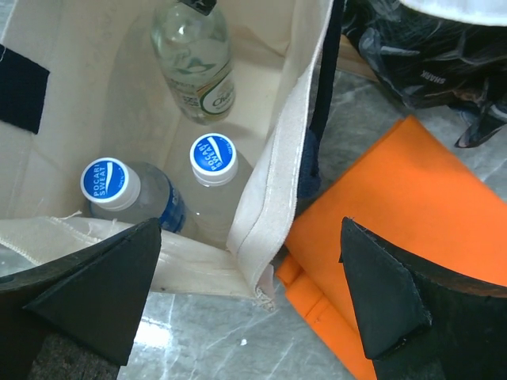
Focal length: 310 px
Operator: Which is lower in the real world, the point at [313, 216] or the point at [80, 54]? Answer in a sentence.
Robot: Of the point at [313, 216] and the point at [80, 54], the point at [313, 216] is lower.
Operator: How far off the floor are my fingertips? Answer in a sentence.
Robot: The tool tip's height over the floor is 24.4 centimeters.
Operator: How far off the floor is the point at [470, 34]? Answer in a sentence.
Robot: The point at [470, 34] is 17.3 centimeters above the floor.
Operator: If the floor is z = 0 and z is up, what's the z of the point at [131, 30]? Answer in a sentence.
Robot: The point at [131, 30] is 17.1 centimeters above the floor.
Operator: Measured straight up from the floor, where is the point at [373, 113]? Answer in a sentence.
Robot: Relative to the floor, the height of the point at [373, 113] is 0.0 centimeters.
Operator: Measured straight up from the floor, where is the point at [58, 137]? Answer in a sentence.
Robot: Measured up from the floor, the point at [58, 137] is at 21.5 centimeters.
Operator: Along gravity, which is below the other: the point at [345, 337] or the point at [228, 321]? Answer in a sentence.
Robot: The one that's lower is the point at [228, 321].
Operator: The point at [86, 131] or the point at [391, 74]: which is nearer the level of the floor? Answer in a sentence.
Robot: The one that's lower is the point at [391, 74].
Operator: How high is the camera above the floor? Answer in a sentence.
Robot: The lens's height over the floor is 39.3 centimeters.
